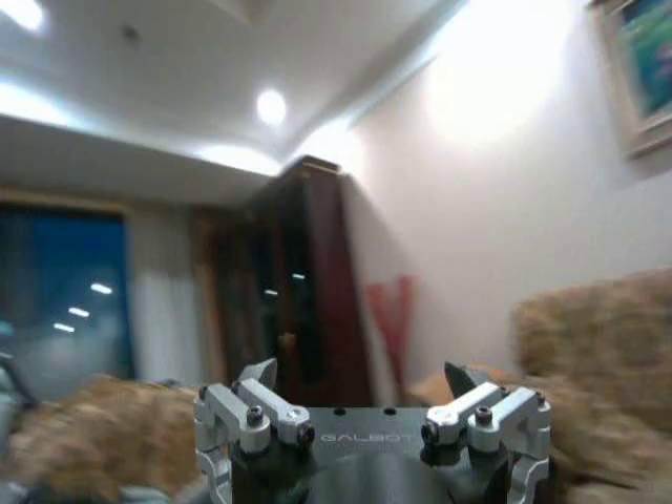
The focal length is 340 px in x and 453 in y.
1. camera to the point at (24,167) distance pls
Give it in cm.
~236.9 centimetres.
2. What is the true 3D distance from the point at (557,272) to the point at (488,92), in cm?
~91.4 centimetres.
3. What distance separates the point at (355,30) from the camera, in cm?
~235.4 centimetres.
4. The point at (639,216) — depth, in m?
~1.654 metres.
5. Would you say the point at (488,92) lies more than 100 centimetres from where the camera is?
Yes.
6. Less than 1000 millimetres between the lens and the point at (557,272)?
No.
